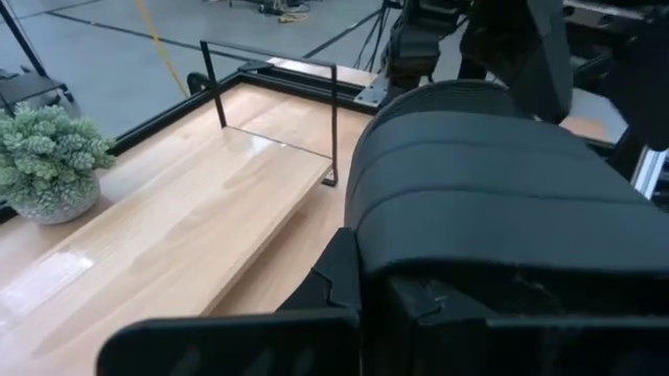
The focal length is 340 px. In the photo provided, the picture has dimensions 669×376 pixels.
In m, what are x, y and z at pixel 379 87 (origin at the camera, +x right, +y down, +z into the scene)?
(0.087, -0.213, 0.689)

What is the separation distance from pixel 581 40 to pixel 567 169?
141 millimetres

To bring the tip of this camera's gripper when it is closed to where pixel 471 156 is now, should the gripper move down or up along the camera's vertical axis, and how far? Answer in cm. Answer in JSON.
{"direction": "up", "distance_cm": 2.9}

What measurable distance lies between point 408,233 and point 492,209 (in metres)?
0.023

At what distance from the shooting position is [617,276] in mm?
73

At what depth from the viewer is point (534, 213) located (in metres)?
0.083

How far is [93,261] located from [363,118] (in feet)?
1.561

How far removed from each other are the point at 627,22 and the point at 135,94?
2.904 m

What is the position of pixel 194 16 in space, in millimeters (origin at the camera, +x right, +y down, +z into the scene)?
(-1662, -2053, 3920)

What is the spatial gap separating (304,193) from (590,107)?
642mm

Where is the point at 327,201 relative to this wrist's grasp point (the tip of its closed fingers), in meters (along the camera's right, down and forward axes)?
(-0.023, -0.006, 0.370)

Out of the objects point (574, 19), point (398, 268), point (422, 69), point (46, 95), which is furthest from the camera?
point (46, 95)

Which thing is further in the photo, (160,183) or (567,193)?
(160,183)

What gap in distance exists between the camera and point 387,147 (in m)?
0.108

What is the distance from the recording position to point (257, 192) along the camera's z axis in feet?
1.384

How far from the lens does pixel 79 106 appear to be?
7.720ft

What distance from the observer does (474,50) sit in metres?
0.188

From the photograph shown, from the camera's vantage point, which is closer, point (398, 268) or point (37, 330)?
point (398, 268)

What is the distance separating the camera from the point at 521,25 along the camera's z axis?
160mm

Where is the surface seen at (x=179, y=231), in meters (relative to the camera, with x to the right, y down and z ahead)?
(-0.176, 0.044, 0.375)

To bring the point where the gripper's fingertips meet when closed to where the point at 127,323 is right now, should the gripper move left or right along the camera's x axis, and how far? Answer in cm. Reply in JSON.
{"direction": "left", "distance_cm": 19.5}

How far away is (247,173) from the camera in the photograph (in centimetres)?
44.9

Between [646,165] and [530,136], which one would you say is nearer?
[530,136]

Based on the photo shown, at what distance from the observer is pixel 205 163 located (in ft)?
1.530

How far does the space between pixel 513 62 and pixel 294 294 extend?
162 mm

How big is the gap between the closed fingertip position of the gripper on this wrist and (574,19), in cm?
17.4

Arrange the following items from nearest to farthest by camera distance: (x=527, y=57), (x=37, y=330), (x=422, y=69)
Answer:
(x=527, y=57) < (x=37, y=330) < (x=422, y=69)
